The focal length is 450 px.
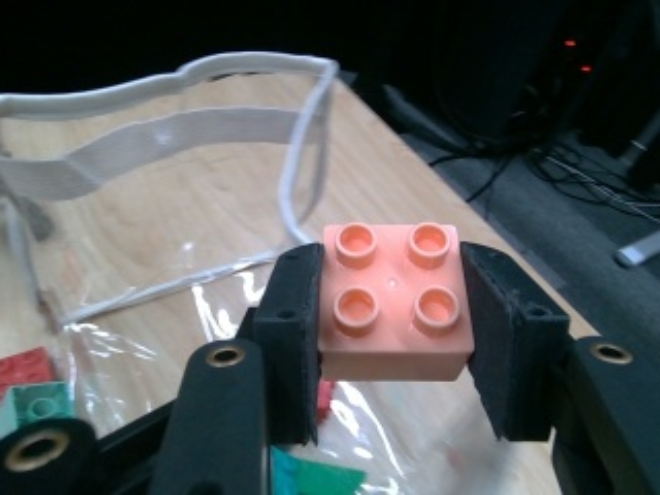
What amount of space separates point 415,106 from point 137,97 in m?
1.731

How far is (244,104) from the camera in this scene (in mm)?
573

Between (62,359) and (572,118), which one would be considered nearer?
(62,359)

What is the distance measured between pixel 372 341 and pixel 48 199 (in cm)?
19.9

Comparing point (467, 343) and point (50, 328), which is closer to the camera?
point (467, 343)

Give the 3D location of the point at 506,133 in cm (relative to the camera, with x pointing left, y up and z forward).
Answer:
(-67.3, 43.6, 167.5)

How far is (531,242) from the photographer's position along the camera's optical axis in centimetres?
148.2

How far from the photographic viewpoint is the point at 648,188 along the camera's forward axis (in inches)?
70.46

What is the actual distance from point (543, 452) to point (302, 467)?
0.639 ft

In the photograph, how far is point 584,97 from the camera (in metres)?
1.377

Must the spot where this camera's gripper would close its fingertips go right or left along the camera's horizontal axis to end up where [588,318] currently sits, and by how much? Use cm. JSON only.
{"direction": "right", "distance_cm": 76.1}

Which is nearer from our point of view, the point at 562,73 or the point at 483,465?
the point at 483,465

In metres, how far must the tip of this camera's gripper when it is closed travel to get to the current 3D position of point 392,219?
0.373

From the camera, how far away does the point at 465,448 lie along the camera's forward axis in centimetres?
33.0

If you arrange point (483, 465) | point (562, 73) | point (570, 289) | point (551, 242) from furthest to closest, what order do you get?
point (562, 73) > point (551, 242) > point (570, 289) > point (483, 465)

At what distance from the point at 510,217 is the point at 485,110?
15.83 inches

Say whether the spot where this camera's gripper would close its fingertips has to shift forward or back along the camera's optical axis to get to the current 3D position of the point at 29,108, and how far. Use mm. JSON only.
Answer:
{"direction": "forward", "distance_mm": 68}

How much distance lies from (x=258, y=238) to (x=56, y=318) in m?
0.173

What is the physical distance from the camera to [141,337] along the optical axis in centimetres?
34.5

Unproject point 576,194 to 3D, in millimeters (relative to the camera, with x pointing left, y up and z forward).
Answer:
(-967, 206, 1708)

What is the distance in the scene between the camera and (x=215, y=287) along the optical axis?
385 mm

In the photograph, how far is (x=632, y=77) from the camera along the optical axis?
68.71 inches

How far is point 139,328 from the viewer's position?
34.9cm

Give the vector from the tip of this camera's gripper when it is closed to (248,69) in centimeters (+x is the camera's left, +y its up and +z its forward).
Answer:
(5.9, 10.5, 13.9)

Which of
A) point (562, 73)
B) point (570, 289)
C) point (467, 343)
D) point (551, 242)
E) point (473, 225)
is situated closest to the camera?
point (467, 343)

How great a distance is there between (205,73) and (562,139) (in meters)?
2.091

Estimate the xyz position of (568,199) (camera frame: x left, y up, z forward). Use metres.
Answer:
(-0.916, 0.186, 1.676)
